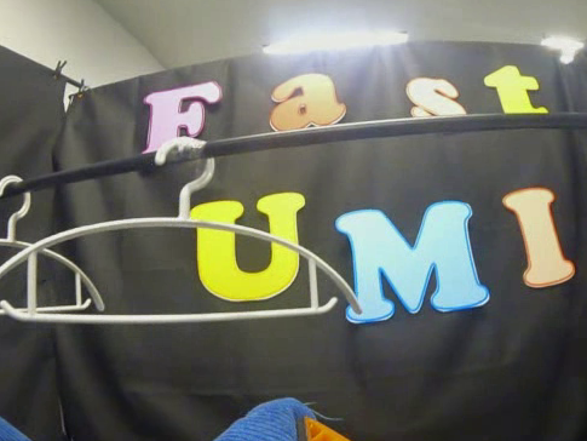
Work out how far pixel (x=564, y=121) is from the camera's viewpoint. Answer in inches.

roughly 11.8 inches

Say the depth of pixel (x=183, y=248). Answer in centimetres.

roughly 103.6 centimetres

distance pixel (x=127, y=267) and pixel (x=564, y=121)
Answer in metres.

roughly 1.069 metres

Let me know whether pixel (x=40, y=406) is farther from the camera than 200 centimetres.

no

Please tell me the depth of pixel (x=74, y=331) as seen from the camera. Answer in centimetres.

roughly 95.1 centimetres

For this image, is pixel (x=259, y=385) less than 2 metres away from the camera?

yes

